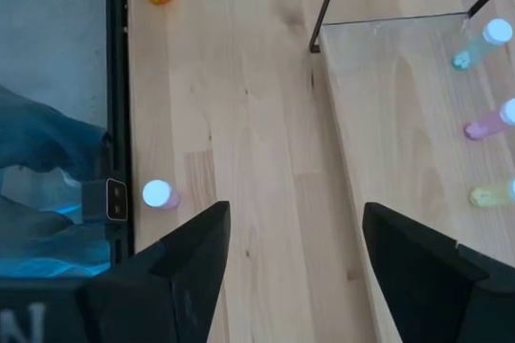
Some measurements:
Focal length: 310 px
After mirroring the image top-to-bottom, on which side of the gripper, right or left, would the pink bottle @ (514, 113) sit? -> right
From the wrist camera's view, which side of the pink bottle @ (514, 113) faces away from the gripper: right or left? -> right
